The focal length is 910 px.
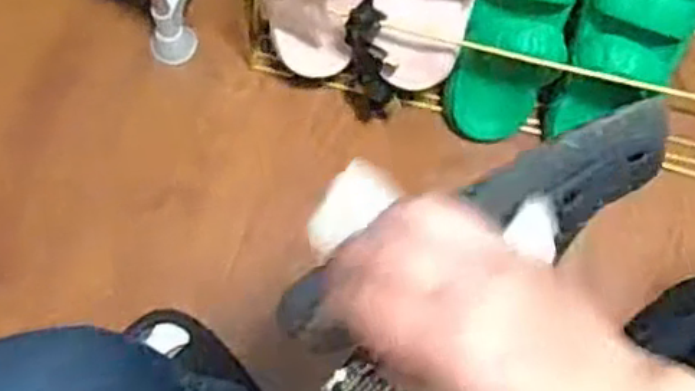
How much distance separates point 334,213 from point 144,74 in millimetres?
672

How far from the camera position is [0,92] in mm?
1001

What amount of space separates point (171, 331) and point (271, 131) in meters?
0.25

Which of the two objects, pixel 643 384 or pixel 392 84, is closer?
pixel 643 384

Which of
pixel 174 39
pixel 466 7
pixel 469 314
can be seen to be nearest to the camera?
pixel 469 314

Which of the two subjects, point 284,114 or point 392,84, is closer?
point 392,84

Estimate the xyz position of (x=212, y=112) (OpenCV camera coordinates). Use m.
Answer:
(-0.151, -0.093, 1.023)

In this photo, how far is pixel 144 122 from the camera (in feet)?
3.34

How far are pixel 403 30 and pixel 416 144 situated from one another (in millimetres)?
166

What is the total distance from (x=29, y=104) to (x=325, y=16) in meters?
0.36

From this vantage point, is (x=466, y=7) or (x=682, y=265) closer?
(x=466, y=7)

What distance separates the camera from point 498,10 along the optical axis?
34.26 inches

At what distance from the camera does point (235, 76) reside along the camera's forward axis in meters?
1.02

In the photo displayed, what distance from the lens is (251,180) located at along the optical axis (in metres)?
1.01

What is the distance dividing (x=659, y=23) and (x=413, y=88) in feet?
0.81

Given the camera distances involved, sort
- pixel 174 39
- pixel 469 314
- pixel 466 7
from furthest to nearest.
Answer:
pixel 174 39
pixel 466 7
pixel 469 314

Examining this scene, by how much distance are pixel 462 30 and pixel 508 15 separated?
4.7 centimetres

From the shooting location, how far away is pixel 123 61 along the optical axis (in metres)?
1.03

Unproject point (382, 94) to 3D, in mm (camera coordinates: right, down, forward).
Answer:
(36, -106, 946)

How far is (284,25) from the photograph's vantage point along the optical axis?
907 mm

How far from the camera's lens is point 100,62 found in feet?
3.36

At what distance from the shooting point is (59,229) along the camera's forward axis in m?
0.99

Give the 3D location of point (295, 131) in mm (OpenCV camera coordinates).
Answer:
(-57, -72, 1015)
